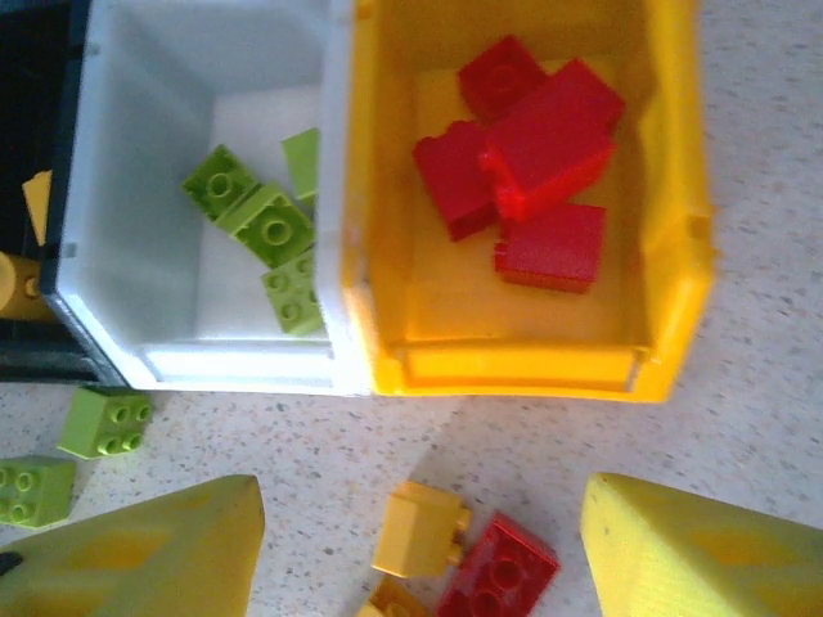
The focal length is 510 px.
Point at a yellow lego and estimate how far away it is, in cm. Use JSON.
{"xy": [418, 530], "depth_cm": 20.9}
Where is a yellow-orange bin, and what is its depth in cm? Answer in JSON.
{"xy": [670, 193], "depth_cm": 16.5}
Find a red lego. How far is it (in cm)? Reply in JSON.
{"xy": [498, 564], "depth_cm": 20.8}
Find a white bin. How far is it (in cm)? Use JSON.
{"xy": [142, 277], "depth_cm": 23.3}
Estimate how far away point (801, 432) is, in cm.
21.1
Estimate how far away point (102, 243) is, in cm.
21.1
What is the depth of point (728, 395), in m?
0.219
